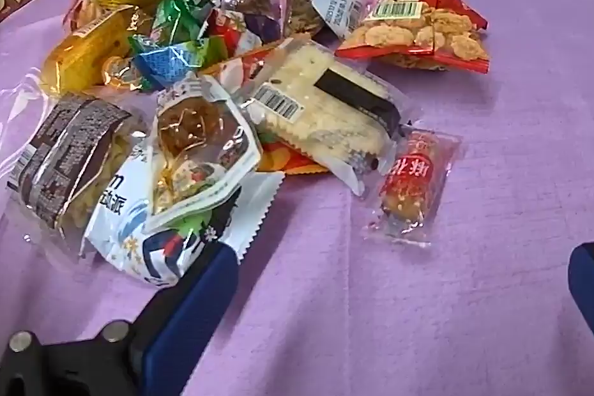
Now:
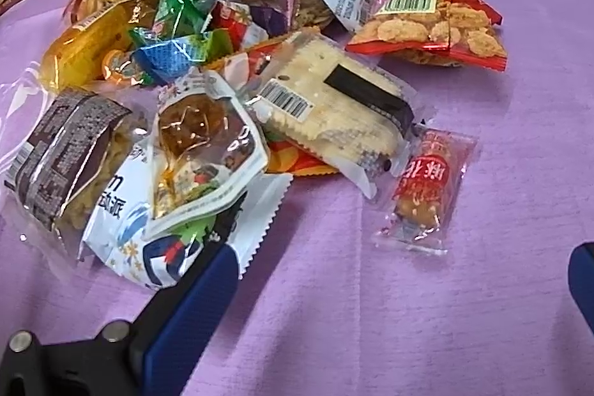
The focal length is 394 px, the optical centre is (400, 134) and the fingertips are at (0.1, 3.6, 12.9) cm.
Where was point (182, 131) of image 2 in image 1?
[180, 132]
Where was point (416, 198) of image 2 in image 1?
[402, 194]
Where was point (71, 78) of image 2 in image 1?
[72, 83]
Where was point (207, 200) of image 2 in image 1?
[203, 196]
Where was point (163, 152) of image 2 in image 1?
[162, 152]
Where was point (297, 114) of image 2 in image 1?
[288, 115]
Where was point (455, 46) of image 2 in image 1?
[440, 50]
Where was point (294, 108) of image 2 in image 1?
[286, 110]
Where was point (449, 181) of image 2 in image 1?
[433, 178]
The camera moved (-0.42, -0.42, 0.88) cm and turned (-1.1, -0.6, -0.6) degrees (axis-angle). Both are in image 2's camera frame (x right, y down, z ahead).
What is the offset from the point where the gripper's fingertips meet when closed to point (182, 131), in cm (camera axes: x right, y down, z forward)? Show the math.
In image 1: (180, 132)
Lens distortion: too large to triangulate
Estimated depth: about 15.5 cm
Right of the camera: about -9.6 cm
Down from the camera: about -0.2 cm
Offset = (right, down, depth) - fingertips = (-9.6, -0.2, 15.5) - (0.1, 3.6, 12.9) = (-9.7, -3.8, 2.6) cm
Would closing now pinch that exact spot? no
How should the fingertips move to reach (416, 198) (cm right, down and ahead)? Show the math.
In image 1: (402, 194)
Lens distortion: small
Without the rotation = (402, 194) rotated by (1.1, 0.6, 0.6) degrees = (406, 186)
Parallax in y = 186 - 198 = -12 px
Pixels from centre = 186 - 134 = 52 px
Depth = (focal length * move down - pixels from centre * move ahead) / parallax = (394 * (-0.42) - 52 * 0.88) / (-12) = (-165.48 - 45.76) / (-12) = -211.24 / (-12) = 17.6 cm
Right of the camera = (x - centre x) * depth / focal length = (416 - 400) * 17.6 / 394 = 0.7 cm
Down from the camera = (y - centre y) * depth / focal length = (198 - 134) * 17.6 / 394 = 2.9 cm
Offset = (right, down, depth) - fingertips = (0.7, 2.9, 17.6) - (0.1, 3.6, 12.9) = (0.6, -0.7, 4.7) cm
Would closing now pinch that exact spot? no
